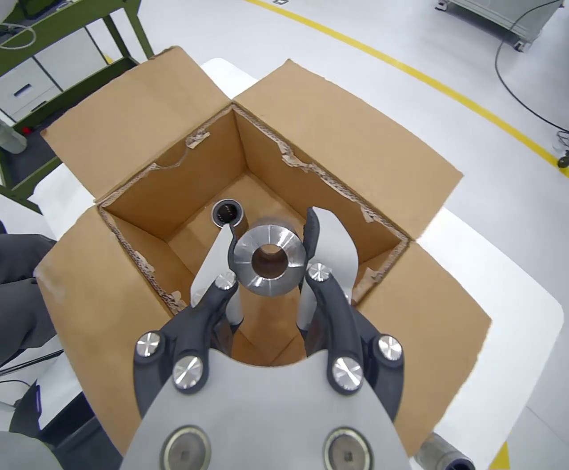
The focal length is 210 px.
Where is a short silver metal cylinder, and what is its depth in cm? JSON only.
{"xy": [269, 257], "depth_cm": 10.6}
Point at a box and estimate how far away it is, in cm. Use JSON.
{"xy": [158, 144], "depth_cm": 27.9}
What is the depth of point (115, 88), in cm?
27.5
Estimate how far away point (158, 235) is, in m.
0.380
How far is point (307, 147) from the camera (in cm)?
26.7
